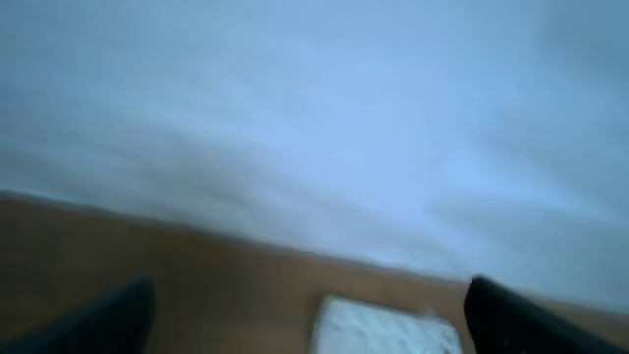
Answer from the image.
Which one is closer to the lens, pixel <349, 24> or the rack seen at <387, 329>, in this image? pixel <349, 24>
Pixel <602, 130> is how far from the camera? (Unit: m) 0.372 metres
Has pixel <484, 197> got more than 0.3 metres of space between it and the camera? yes
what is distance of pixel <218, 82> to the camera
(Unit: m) 0.379 metres
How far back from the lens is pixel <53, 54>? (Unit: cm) 37.8 centimetres
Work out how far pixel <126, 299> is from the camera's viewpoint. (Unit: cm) 8.5 centimetres
